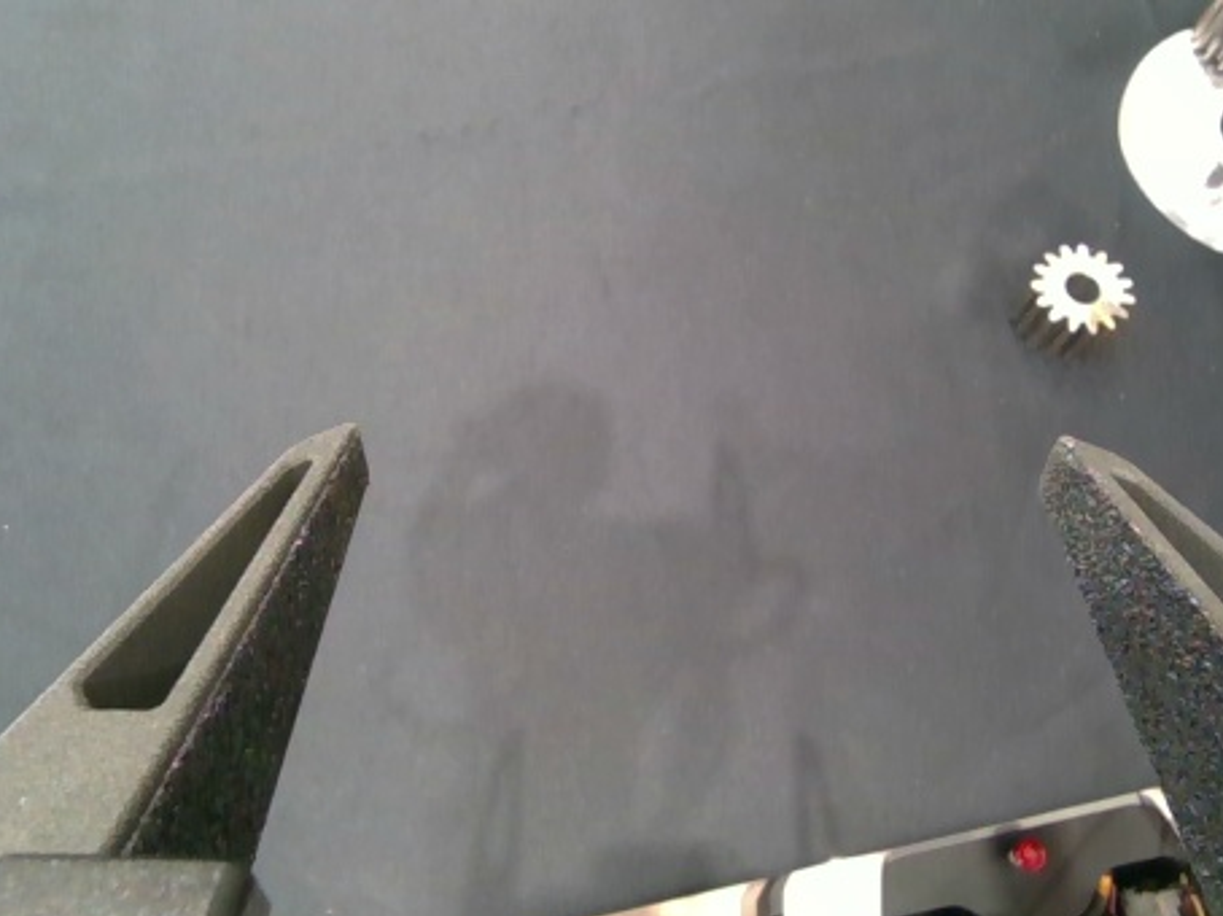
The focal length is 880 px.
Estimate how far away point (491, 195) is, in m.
0.407
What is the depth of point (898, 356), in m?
0.379
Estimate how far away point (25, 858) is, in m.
0.062
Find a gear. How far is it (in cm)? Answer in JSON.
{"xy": [1078, 300], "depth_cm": 37.0}
